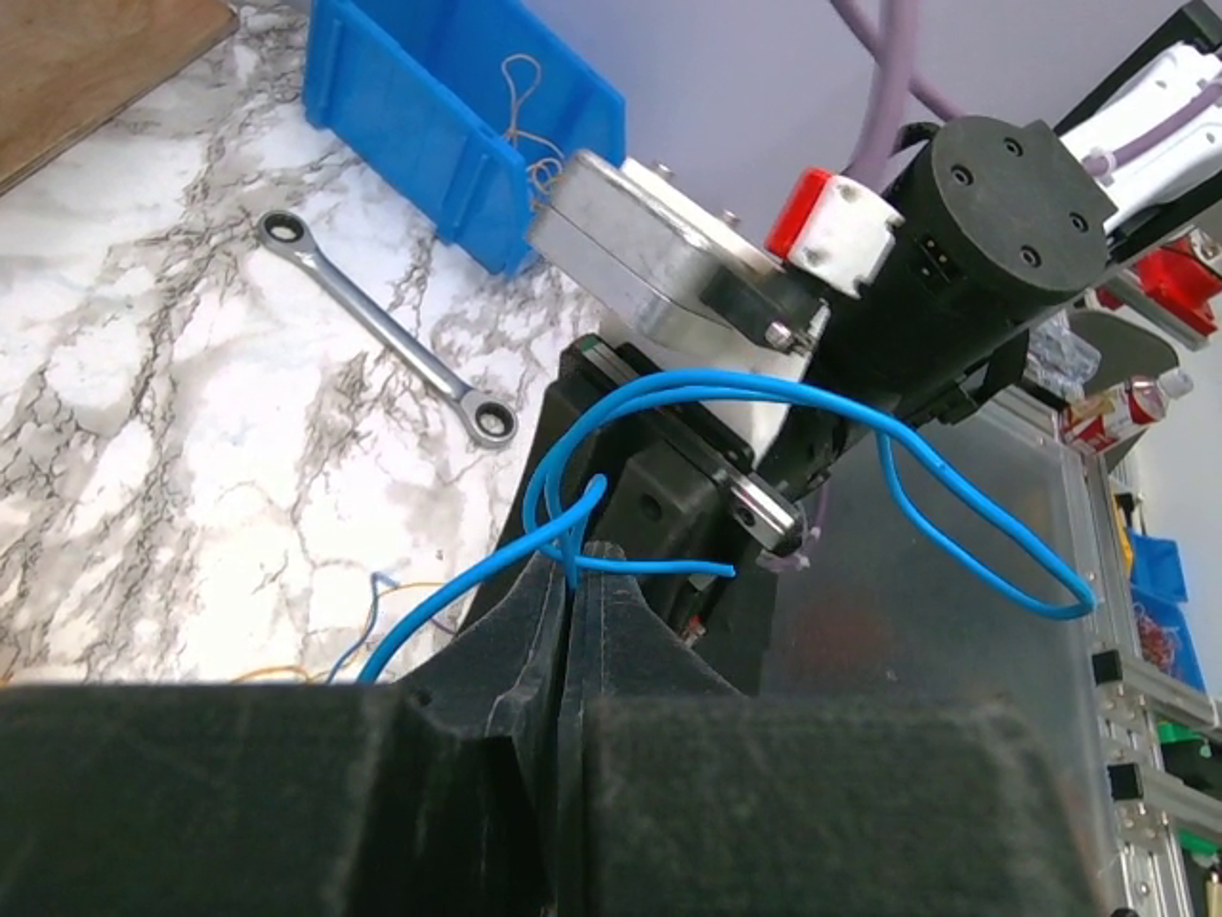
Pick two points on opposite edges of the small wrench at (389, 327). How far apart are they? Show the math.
True size ≈ 23.5 cm
Opposite edges: (267, 214), (510, 440)
Size in pixels = sqrt((510 - 267)^2 + (440 - 214)^2) = 332 px
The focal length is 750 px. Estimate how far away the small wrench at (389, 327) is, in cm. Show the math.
Distance = focal length * true size / size in pixels = 750 * 23.5 / 332 = 53.1 cm
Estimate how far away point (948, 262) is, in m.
0.189
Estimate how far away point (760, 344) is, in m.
0.151
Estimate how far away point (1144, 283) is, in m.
1.200
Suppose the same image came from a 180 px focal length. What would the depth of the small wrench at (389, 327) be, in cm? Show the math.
Distance = focal length * true size / size in pixels = 180 * 23.5 / 332 = 12.7 cm
